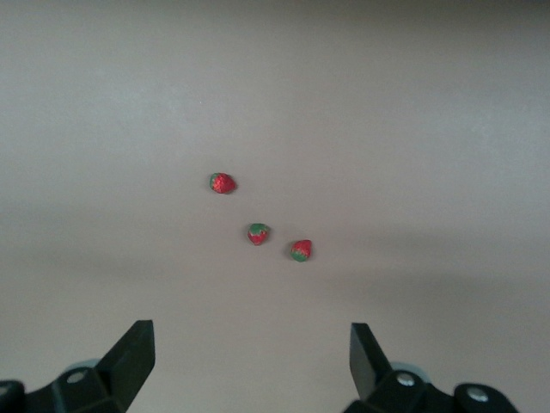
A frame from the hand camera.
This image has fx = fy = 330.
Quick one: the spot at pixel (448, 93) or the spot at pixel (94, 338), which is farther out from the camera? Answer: the spot at pixel (94, 338)
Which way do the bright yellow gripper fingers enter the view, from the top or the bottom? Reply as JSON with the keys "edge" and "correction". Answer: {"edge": "bottom", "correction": "The gripper fingers are black, not yellow."}
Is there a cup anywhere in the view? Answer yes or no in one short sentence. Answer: No, there is no cup in view.
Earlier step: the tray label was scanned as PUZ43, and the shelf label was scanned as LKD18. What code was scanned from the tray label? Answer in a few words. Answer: PUZ43
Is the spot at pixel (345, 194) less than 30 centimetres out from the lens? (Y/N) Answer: N
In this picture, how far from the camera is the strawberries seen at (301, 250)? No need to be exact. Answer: 52 centimetres
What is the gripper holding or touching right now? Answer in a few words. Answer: Nothing
